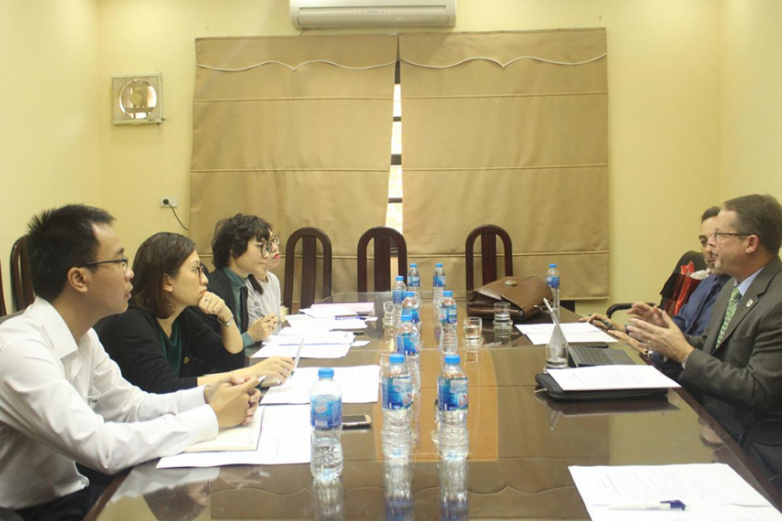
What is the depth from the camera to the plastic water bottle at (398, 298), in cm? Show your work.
Edge pixels: (403, 277), (392, 321)
Physical size parallel to the image plane ≈ 20.8 cm
Size in the image = √((403 − 392)² + (321 − 277)²) = 45 px
Focal length ≈ 640 px
Distance from the camera = focal length × physical size ÷ size in the image = 640 × 20.8 ÷ 45 = 295.8 cm
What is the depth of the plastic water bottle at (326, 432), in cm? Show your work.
Edge pixels: (325, 367), (326, 483)
Physical size parallel to the image plane ≈ 22.1 cm
Size in the image = √((326 − 325)² + (483 − 367)²) = 116 px
Distance from the camera = focal length × physical size ÷ size in the image = 640 × 22.1 ÷ 116 = 121.9 cm
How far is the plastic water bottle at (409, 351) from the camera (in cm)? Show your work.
Edge pixels: (411, 310), (413, 394)
Physical size parallel to the image plane ≈ 23.3 cm
Size in the image = √((413 − 411)² + (394 − 310)²) = 84 px
Distance from the camera = focal length × physical size ÷ size in the image = 640 × 23.3 ÷ 84 = 177.5 cm
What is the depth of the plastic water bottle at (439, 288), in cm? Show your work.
Edge pixels: (439, 262), (437, 308)
Physical size parallel to the image plane ≈ 24.4 cm
Size in the image = √((439 − 437)² + (308 − 262)²) = 46 px
Distance from the camera = focal length × physical size ÷ size in the image = 640 × 24.4 ÷ 46 = 339.5 cm
